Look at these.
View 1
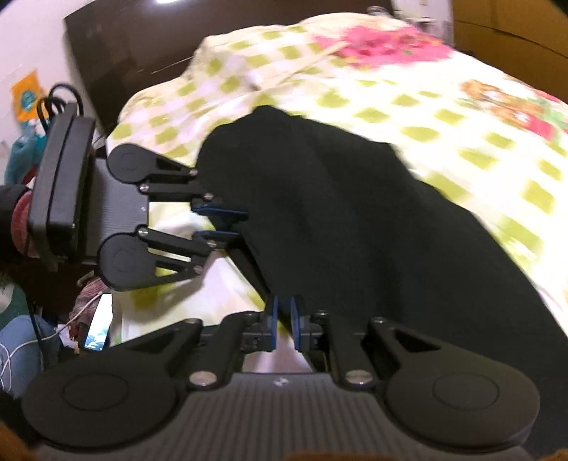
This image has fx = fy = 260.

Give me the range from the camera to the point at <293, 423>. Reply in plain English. That's 42 mm.
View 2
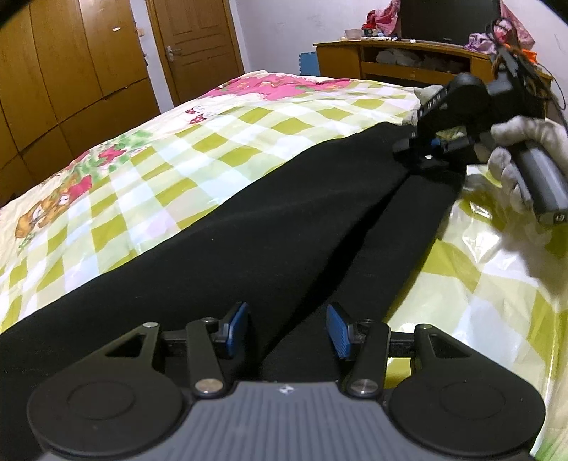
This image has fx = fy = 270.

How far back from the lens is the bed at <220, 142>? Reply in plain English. Somewhere near 435 mm.
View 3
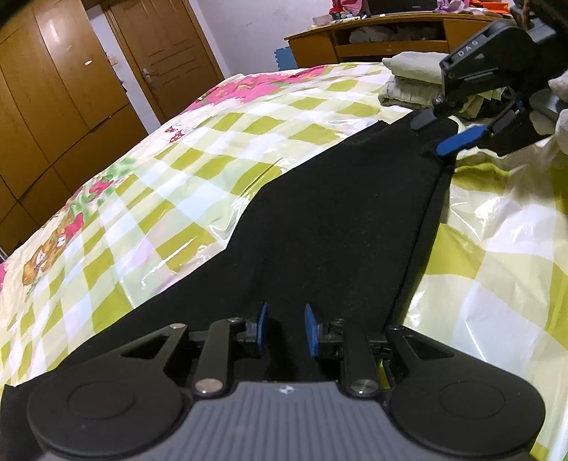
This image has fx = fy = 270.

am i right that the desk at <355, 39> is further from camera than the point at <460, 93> yes
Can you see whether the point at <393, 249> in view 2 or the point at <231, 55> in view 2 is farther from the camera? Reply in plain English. The point at <231, 55> in view 2 is the more distant one.
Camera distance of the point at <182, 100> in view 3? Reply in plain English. Around 2242 mm.
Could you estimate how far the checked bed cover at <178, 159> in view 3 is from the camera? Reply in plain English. 448 mm or so.
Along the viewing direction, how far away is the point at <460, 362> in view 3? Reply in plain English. It's 61 mm away.
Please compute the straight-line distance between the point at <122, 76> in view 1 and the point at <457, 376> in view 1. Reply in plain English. Estimated: 1031 mm.
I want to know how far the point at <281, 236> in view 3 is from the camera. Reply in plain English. The depth is 194 mm.
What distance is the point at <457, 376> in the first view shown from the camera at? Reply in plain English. Estimated at 49 mm.
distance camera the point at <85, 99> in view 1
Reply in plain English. I'd say 643 mm.
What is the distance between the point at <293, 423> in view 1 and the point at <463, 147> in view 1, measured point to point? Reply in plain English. The distance is about 403 mm.
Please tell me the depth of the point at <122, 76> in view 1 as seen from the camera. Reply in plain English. It's about 664 mm away.
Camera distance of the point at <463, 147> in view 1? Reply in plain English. About 296 mm from the camera.
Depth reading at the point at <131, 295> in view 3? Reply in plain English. Depth: 232 mm.
